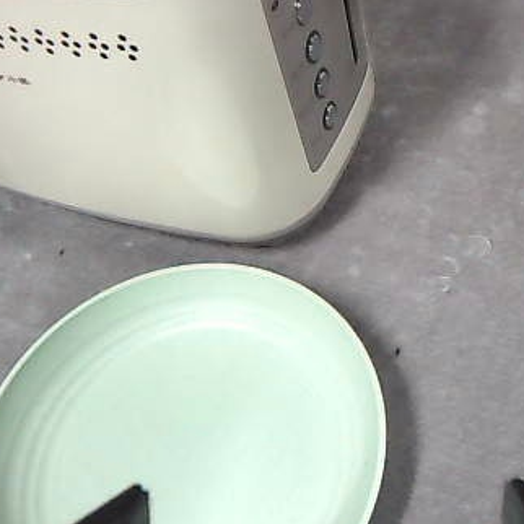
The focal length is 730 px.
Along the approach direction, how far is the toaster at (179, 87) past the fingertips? 21.9 cm.
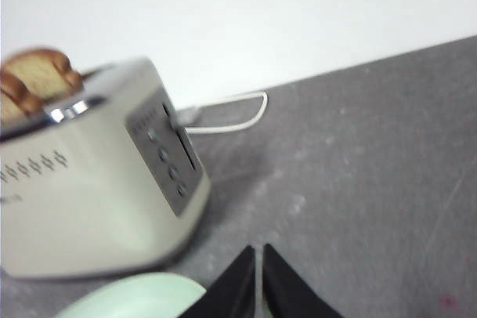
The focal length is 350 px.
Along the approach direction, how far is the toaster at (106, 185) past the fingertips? 17.4 cm.
